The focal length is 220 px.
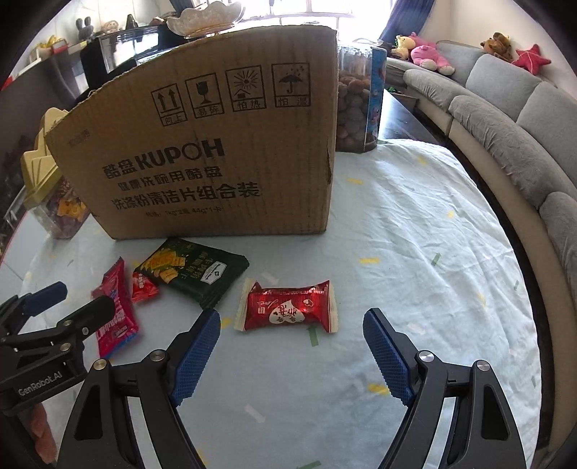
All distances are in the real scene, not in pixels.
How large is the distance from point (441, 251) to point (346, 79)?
201 mm

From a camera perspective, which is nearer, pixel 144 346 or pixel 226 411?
pixel 226 411

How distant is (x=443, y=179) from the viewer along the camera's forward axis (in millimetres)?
218

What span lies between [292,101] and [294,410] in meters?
0.165

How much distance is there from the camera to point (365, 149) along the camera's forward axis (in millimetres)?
248

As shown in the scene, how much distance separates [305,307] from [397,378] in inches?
2.71

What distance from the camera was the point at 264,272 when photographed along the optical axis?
0.532 ft

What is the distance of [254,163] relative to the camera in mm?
121

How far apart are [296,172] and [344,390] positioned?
0.133 metres

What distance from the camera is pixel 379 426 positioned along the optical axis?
9.3 cm

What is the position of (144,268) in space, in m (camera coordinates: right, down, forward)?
(-0.115, 0.016, 0.146)

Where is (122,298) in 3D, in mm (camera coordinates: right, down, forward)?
(-135, 40, 137)

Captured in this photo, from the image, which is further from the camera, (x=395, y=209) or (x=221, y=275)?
(x=395, y=209)

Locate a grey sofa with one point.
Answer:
[505,119]

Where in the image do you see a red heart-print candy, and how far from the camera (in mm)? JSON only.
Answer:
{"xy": [288, 306], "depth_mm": 127}

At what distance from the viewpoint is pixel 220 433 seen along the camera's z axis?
0.312 feet

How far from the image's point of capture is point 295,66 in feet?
0.240

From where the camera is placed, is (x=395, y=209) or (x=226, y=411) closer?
(x=226, y=411)

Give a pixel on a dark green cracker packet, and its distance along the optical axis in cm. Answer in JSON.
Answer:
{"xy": [194, 271], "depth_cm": 14.5}

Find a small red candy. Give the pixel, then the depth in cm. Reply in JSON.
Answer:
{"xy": [142, 286], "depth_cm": 14.4}

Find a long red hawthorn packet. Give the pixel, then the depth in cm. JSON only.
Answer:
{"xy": [124, 319], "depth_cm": 12.6}

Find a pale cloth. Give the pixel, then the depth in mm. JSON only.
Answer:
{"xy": [414, 230], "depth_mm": 177}

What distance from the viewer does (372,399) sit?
0.342 ft
